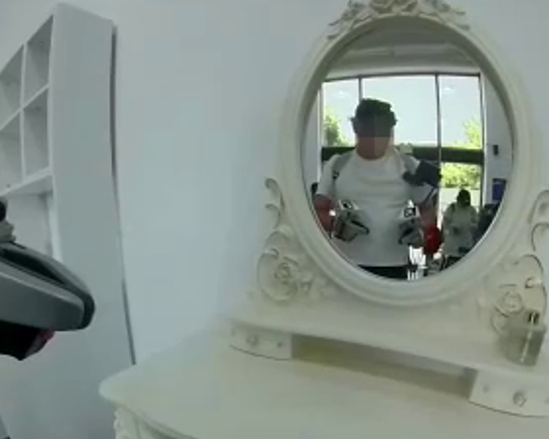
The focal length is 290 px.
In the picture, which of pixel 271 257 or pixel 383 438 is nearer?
pixel 383 438

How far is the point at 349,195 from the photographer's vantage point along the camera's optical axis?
0.720 meters

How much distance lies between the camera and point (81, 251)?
38.62 inches

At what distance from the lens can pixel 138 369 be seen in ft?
1.870

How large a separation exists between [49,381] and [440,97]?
57.49 inches

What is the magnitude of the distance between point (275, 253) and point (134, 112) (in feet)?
2.574

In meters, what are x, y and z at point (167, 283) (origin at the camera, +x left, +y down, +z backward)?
(0.387, 0.219, -1.012)

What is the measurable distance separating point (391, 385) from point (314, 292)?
288 millimetres

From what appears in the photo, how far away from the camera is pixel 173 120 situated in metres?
0.978

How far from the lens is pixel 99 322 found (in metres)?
1.019

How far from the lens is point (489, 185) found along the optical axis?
1.951 ft

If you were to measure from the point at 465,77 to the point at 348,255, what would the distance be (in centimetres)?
48.4

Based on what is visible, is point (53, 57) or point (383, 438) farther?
point (53, 57)

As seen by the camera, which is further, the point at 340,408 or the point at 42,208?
the point at 42,208

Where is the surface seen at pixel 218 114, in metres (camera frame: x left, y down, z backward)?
(0.158, -0.315, -0.893)

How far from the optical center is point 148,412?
420mm

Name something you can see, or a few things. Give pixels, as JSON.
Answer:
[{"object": "small bottle", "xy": [524, 338]}]

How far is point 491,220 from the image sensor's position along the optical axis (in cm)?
59.0
